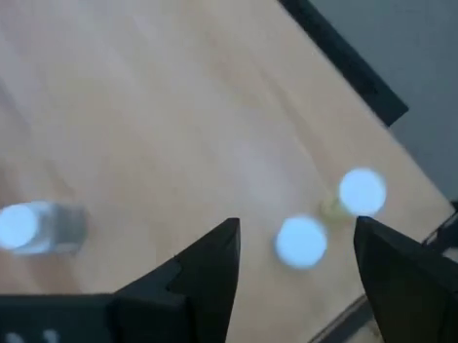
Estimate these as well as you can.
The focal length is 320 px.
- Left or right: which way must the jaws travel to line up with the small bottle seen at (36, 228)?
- Left.
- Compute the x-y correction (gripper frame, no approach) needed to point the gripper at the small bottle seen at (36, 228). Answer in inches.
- Left: 8.6 inches / down: 3.3 inches.
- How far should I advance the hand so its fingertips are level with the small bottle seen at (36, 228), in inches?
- About 5.8 inches.
